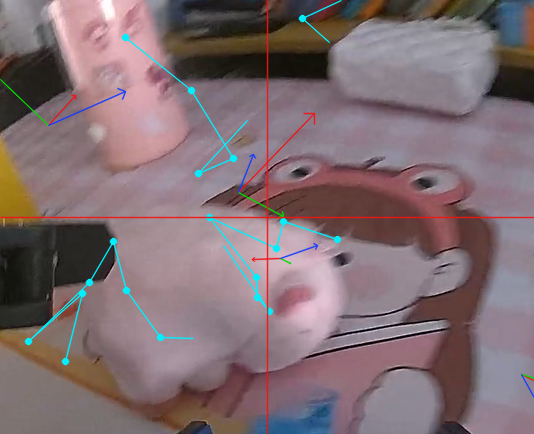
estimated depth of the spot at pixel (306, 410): 0.16 meters
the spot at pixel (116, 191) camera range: 0.39 meters
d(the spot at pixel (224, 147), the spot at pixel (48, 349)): 0.22 meters
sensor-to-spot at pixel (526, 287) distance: 0.21 meters
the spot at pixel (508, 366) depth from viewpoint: 0.18 meters
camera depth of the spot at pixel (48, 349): 0.26 meters
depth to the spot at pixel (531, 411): 0.16 meters
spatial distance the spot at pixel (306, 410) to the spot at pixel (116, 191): 0.28 meters
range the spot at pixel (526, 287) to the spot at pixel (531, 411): 0.07 meters
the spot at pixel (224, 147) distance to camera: 0.40 meters
